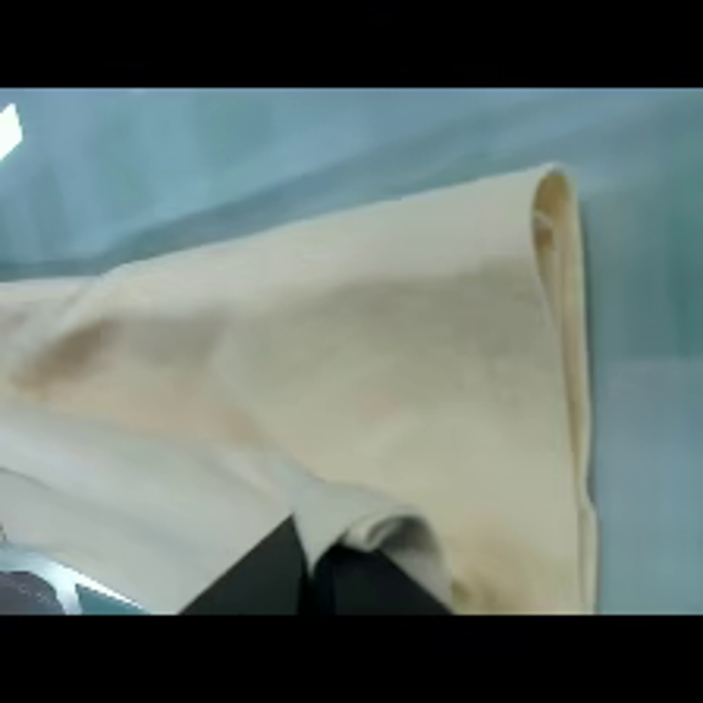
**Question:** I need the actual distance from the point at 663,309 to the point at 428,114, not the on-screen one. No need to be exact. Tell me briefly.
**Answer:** Roughly 3in in a straight line.

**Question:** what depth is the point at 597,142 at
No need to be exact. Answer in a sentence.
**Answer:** The point at 597,142 sits about 7in away.

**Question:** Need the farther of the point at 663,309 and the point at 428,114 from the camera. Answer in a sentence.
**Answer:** The point at 428,114 is further.

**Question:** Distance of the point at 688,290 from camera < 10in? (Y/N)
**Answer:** Y

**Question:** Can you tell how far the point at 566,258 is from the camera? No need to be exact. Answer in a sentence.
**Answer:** The camera is 7in from the point at 566,258.

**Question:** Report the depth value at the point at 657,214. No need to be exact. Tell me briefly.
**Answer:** 6in.

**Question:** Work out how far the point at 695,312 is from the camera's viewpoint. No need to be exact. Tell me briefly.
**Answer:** Depth: 6in.

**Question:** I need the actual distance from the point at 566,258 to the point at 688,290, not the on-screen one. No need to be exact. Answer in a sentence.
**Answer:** It comes to 1in.

